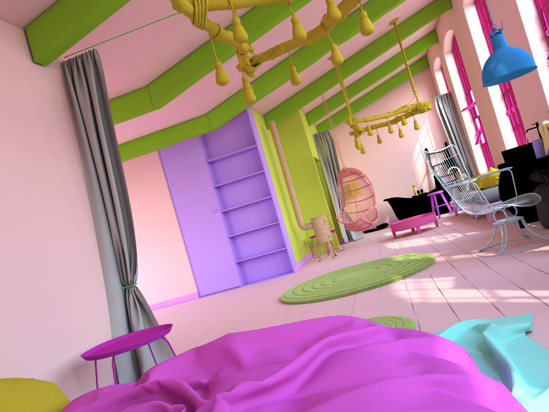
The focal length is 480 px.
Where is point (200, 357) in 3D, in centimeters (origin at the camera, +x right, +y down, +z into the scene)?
(-32, 64, 208)

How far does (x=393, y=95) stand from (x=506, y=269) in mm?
9872

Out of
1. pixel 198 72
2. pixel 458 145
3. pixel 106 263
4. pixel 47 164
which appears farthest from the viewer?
pixel 458 145

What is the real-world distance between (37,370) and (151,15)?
3.24 metres

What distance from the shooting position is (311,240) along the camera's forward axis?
34.2 ft

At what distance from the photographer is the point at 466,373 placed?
1554 millimetres

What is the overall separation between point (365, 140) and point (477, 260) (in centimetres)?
890

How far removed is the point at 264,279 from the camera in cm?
858

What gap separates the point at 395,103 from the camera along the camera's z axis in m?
13.1

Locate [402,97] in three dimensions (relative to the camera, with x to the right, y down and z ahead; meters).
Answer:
(3.50, -3.11, 13.02)

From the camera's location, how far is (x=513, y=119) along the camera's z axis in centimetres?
792

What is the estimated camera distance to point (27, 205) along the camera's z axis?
3.23m

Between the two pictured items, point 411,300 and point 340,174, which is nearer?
point 411,300

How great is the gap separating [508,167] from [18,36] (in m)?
4.87

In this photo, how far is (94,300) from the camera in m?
3.63

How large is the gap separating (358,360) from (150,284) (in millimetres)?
7753

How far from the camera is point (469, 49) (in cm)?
842

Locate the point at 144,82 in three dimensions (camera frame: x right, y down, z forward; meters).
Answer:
(-1.53, -1.52, 5.60)

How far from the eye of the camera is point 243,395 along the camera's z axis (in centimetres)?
138

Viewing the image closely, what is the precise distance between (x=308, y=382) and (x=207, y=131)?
653 centimetres

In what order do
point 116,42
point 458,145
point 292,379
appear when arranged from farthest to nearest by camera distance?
point 458,145 → point 116,42 → point 292,379

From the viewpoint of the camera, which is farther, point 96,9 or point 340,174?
point 340,174

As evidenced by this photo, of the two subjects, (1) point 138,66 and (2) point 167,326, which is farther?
(1) point 138,66
